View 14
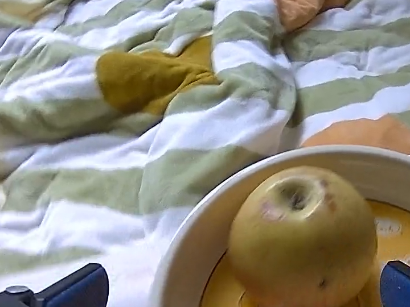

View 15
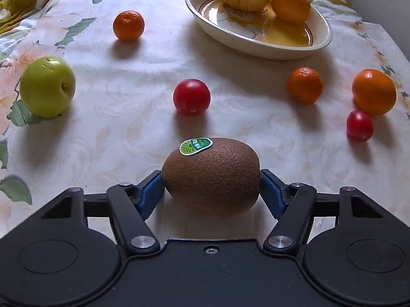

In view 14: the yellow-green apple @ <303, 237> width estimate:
7cm
